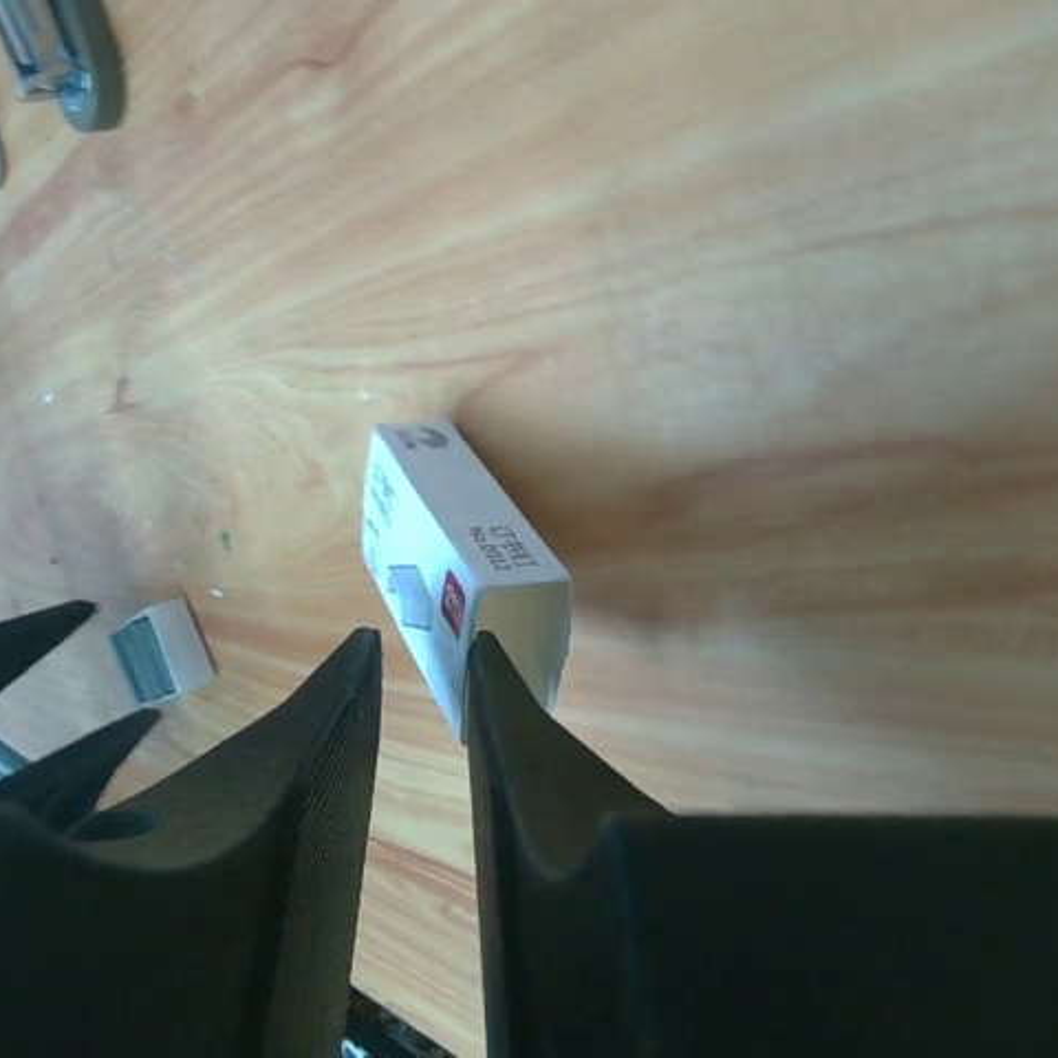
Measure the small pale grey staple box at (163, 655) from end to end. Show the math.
Actual size ≈ 3.0 cm
Opposite edges: (143, 609), (179, 692)
Apparent size = √((179 − 143)² + (692 − 609)²) = 90 px
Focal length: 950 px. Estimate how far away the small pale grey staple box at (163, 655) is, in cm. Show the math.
Distance from the camera = focal length × actual size ÷ apparent size = 950 × 3.0 ÷ 90 = 31.7 cm
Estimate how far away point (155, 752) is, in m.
0.40
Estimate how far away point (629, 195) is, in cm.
13.5
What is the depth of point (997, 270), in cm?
10.2
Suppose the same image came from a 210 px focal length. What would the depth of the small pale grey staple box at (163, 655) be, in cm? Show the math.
Distance from the camera = focal length × actual size ÷ apparent size = 210 × 3.0 ÷ 90 = 7.0 cm
